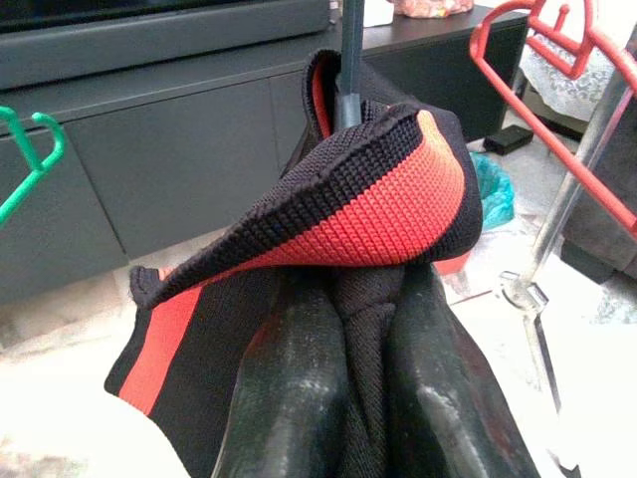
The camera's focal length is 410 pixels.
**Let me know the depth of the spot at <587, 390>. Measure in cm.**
~74.5 centimeters

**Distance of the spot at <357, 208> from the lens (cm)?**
~6.1 centimeters

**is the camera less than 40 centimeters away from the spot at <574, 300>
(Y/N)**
N

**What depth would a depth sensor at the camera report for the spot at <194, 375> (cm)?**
~11.3 centimeters

